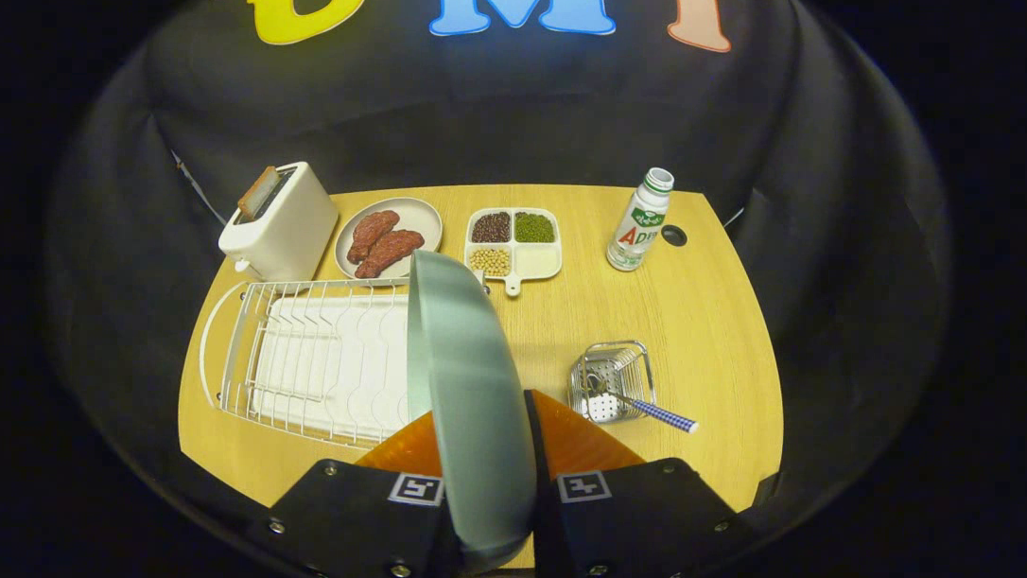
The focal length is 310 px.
Input: Which side of the white plastic bottle near [638, 221], right or left, should a spoon go if it must sit between the white plastic bottle near [638, 221] and the white toaster near [279, 221] in the picture?
Output: left
Input: The white toaster near [279, 221] should sit in the middle of the final image. Adding canvas is not allowed, only trimming: which side, left or right?
Output: right
